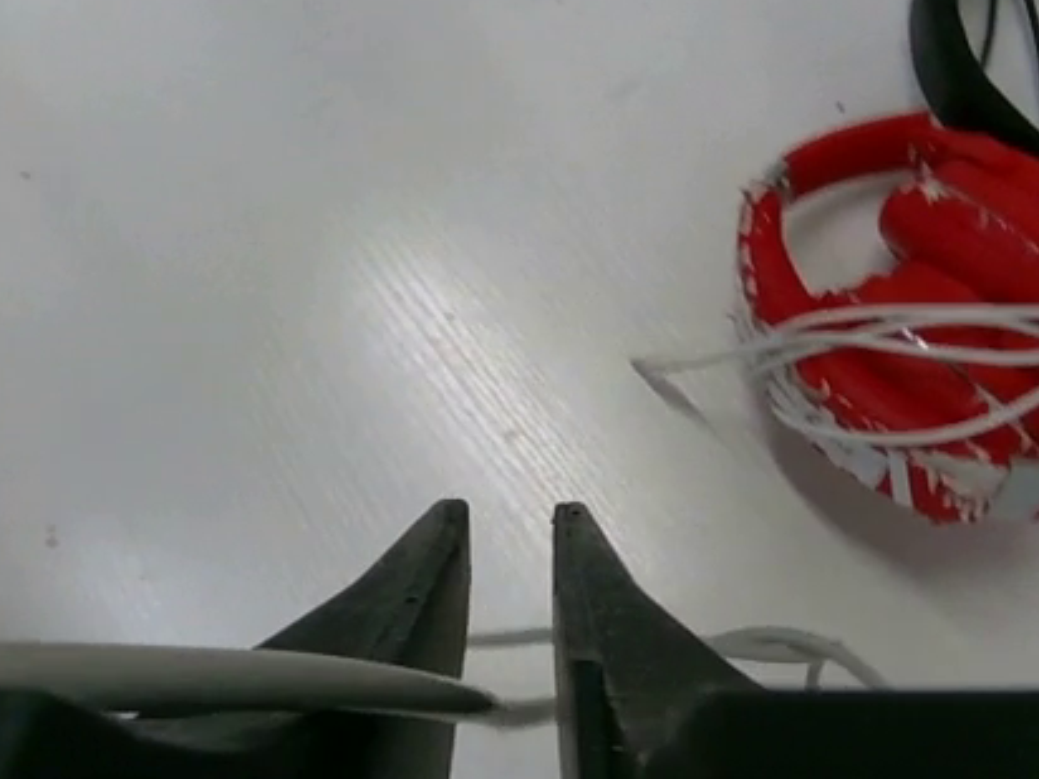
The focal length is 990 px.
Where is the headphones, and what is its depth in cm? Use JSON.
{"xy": [924, 376], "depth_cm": 28.7}
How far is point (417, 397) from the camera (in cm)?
38.7
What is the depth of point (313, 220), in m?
0.416
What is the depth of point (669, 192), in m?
0.400
